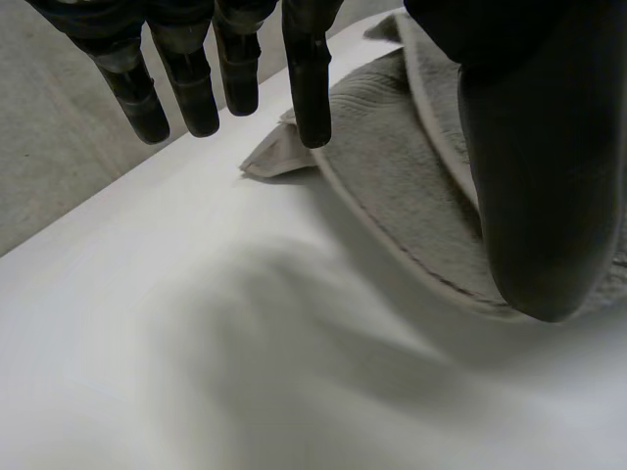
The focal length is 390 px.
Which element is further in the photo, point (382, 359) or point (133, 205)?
point (133, 205)

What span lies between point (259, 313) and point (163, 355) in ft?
0.19

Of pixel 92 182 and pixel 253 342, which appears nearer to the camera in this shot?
pixel 253 342

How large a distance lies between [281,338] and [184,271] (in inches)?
4.58

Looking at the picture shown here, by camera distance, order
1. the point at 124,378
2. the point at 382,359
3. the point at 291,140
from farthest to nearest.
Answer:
the point at 291,140 → the point at 124,378 → the point at 382,359

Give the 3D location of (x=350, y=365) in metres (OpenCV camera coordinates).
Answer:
(0.016, 0.057, 0.171)

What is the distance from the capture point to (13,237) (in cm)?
50.5

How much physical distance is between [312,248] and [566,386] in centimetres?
15.0

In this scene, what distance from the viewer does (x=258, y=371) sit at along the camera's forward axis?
0.18m

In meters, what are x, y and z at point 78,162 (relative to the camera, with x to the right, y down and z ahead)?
(-0.337, -0.109, 0.546)

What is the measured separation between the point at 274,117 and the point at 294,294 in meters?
0.36

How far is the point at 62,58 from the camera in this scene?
51.2cm

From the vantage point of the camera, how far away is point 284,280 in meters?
0.23

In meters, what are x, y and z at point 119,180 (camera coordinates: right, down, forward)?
(-0.291, -0.086, 0.570)

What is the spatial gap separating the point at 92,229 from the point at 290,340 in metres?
0.34

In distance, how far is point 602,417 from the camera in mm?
129

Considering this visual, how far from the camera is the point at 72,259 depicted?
0.38 m

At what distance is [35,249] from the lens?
466 millimetres

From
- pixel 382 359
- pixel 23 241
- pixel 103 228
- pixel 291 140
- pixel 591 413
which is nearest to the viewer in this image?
pixel 591 413

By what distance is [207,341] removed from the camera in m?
0.21

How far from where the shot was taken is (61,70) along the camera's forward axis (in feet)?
1.69

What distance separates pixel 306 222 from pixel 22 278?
0.33 m

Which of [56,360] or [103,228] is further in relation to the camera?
[103,228]
